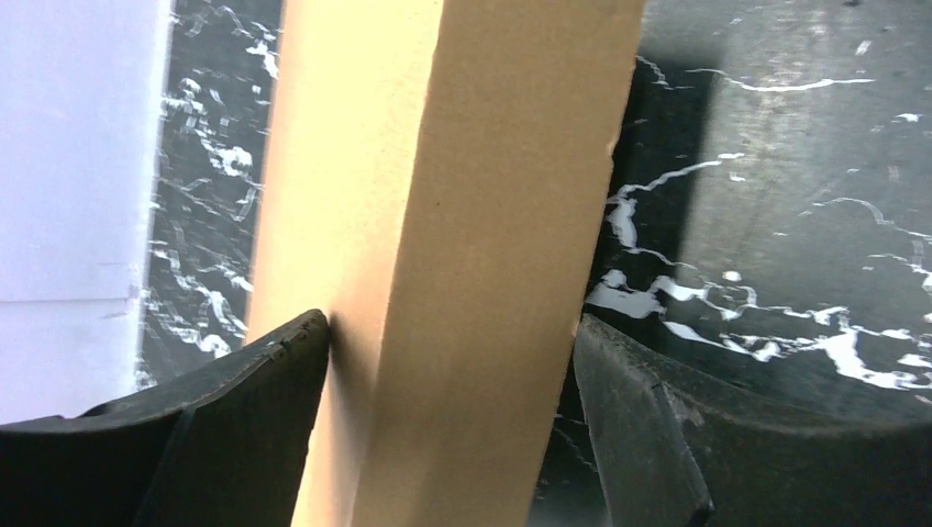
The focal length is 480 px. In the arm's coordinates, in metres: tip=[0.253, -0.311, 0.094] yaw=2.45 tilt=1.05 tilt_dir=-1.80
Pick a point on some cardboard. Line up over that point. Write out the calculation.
Cardboard: at (447, 110)
Where the gripper would land: (449, 324)
Error right in the picture: about 0.024 m
Error up in the picture: about 0.054 m
Picture right, in the arm's axes = (cos(yaw), sin(yaw)) = (cos(2.45), sin(2.45)) = (-0.770, 0.638)
Picture up, in the arm's axes = (-sin(yaw), cos(yaw)) = (-0.638, -0.770)
Move = error right * picture right + error up * picture up = 0.024 * (-0.770, 0.638) + 0.054 * (-0.638, -0.770) = (-0.053, -0.026) m
Goal = tip + move = (0.253, -0.311) + (-0.053, -0.026) = (0.200, -0.337) m
Length of the move = sqrt((-0.053)^2 + (-0.026)^2) = 0.059 m
Lined up before moving (within 0.02 m)? 0.059 >= 0.02, so no
